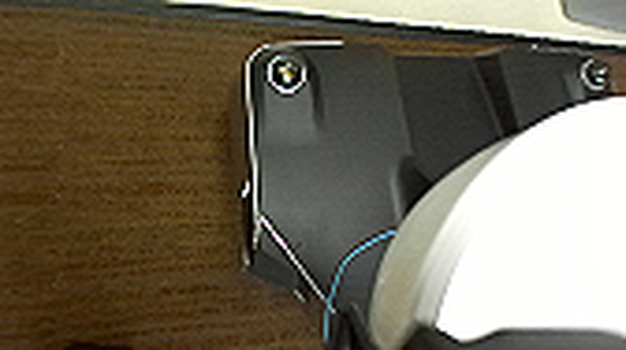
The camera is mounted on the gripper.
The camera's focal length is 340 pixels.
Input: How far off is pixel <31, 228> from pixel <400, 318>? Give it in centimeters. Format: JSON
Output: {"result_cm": 73.9}
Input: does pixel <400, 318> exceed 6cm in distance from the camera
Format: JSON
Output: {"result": true}
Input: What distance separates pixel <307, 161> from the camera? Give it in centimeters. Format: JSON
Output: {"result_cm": 44.7}
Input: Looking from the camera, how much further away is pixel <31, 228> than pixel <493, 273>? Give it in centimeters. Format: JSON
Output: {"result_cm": 48.7}
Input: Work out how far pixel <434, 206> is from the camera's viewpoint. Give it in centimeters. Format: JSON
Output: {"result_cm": 14.1}
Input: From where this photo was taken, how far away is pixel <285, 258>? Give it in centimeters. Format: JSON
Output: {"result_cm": 41.6}
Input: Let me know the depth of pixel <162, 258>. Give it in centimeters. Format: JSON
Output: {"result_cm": 65.5}
